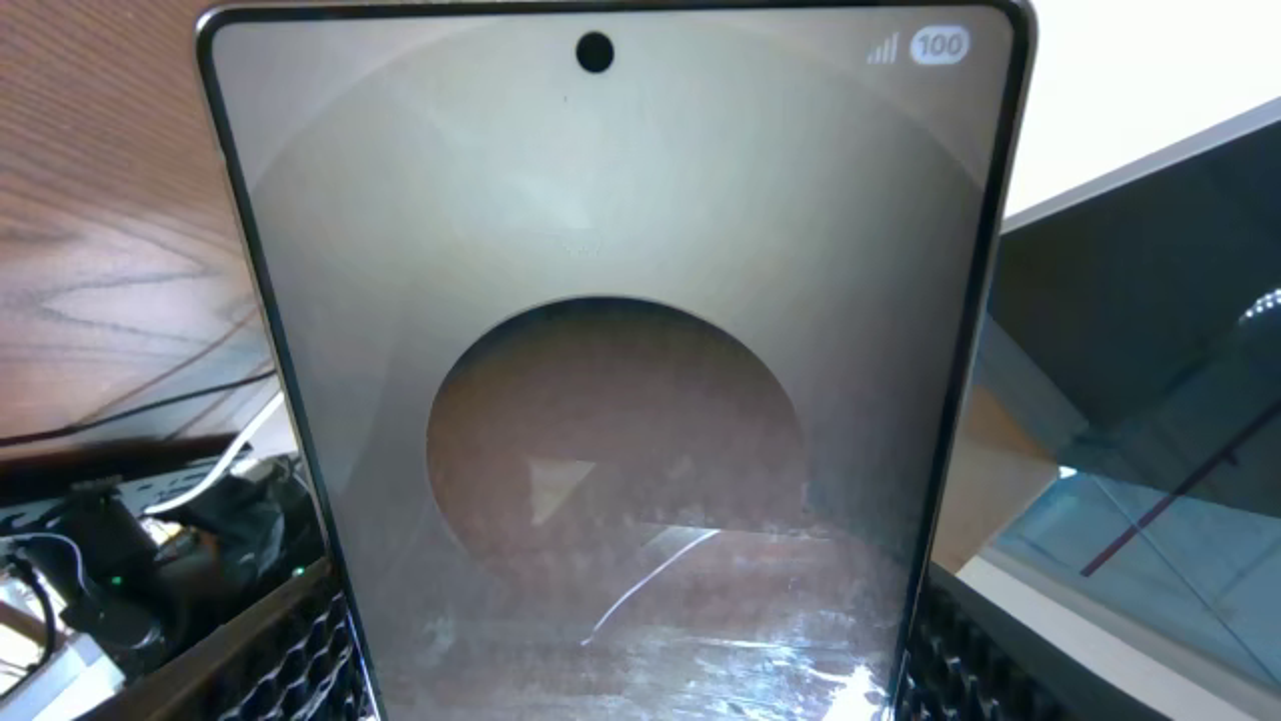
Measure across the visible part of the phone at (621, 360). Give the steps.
Physical size ≈ 8.7 cm
Opposite edges: (278, 362), (967, 359)
Apparent size = √((967 − 278)² + (362 − 359)²) = 689 px
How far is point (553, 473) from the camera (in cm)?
8.8
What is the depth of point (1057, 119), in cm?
51.1
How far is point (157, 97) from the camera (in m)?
0.285
